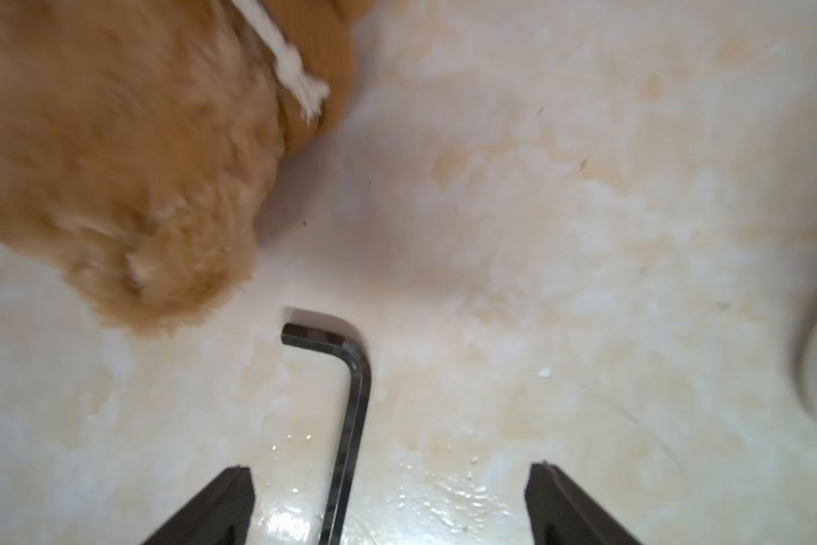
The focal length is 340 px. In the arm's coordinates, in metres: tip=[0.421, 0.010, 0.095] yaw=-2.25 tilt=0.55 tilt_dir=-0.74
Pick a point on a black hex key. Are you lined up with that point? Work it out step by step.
Black hex key: pixel (352, 407)
Spot straight below the gripper: (382, 411)
Offset right in the image ≈ -0.015 m
Offset up in the image ≈ 0.003 m
Image right, in the arm's axes = (cos(yaw), sin(yaw)) = (cos(-2.25), sin(-2.25)) = (-0.628, -0.778)
Image up, in the arm's axes = (-sin(yaw), cos(yaw)) = (0.778, -0.628)
Move = offset right × image right + offset up × image up = -0.015 × (-0.628, -0.778) + 0.003 × (0.778, -0.628) = (0.012, 0.010) m
Goal = tip + move = (0.421, 0.010) + (0.012, 0.010) = (0.433, 0.020) m
Distance to move = √(0.012² + 0.010²) = 0.016 m
Lined up (within 0.02 m)? 0.016 < 0.02, so yes
